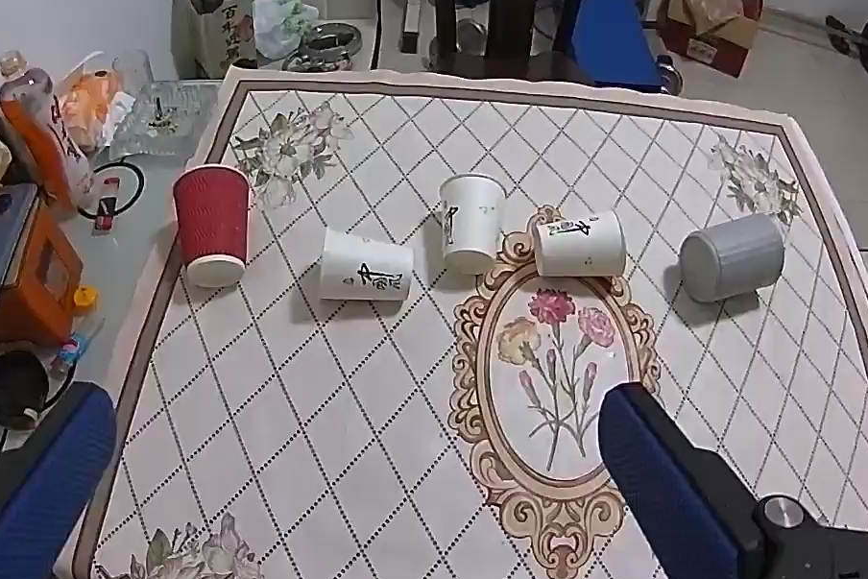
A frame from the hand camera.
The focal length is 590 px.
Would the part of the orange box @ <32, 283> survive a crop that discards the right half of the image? yes
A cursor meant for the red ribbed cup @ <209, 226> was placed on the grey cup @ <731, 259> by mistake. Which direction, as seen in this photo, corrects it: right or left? left
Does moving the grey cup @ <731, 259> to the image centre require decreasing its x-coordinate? yes
